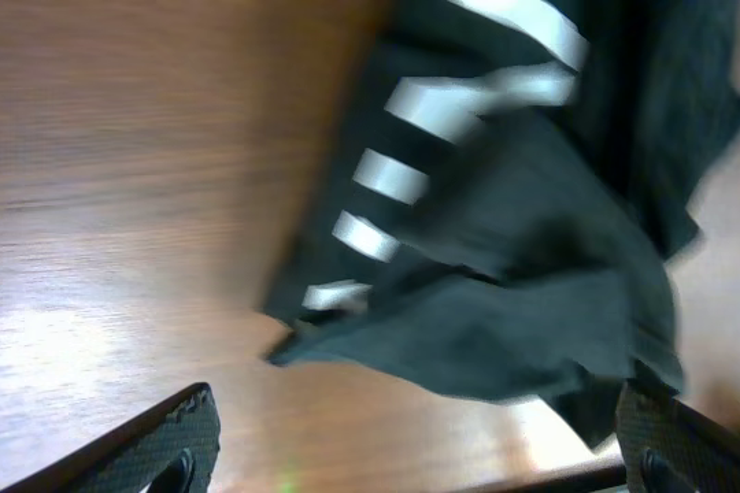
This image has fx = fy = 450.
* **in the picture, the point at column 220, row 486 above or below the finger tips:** Below.
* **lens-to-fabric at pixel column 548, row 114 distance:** 0.227 m.
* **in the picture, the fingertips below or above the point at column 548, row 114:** Below.
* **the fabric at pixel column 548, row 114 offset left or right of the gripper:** Right 0.066 m.
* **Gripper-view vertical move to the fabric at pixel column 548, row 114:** Up.
